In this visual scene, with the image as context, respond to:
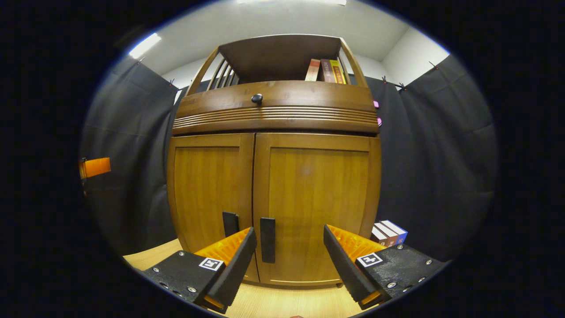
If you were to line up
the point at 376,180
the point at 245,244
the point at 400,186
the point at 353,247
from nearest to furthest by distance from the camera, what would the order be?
the point at 353,247
the point at 245,244
the point at 376,180
the point at 400,186

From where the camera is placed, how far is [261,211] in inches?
10.89

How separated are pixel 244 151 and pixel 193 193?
0.596 feet

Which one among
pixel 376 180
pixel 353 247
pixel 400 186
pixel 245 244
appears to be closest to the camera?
pixel 353 247

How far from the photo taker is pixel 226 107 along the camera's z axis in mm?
298

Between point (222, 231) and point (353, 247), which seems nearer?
point (353, 247)

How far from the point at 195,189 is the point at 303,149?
0.898 ft

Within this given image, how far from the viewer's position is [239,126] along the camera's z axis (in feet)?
0.941

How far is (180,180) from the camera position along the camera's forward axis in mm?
297

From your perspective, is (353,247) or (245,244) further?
(245,244)

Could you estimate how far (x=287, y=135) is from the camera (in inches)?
10.88

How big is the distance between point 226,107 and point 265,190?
0.784 ft

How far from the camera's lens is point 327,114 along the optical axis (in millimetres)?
271

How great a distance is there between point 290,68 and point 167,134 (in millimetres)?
1017

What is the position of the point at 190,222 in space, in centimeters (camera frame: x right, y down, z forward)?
(-25.2, 18.6, 29.1)

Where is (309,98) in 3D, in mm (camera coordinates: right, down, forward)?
(56, -158, 280)

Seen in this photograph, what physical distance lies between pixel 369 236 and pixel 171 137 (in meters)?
0.586

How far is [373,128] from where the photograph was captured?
0.834 feet

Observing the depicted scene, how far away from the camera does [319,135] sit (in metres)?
0.268

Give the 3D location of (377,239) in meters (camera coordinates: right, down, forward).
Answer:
(0.284, 0.264, 0.299)

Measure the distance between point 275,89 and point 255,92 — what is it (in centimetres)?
4.8

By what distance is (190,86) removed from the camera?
35.5 centimetres

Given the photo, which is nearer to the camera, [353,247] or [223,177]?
[353,247]
